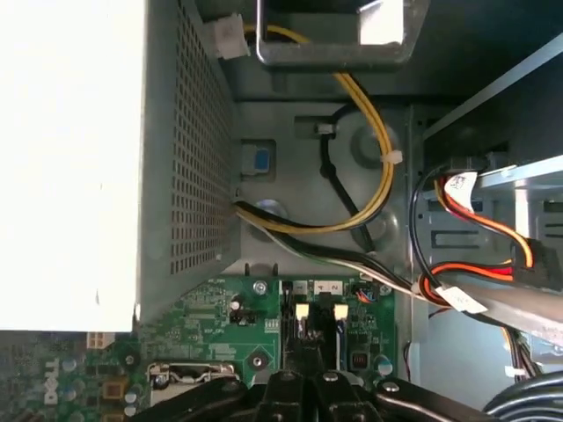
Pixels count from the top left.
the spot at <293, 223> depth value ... 7 inches
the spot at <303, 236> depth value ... 8 inches
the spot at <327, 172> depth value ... 9 inches
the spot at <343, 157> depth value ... 9 inches
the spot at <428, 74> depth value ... 7 inches
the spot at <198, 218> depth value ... 4 inches
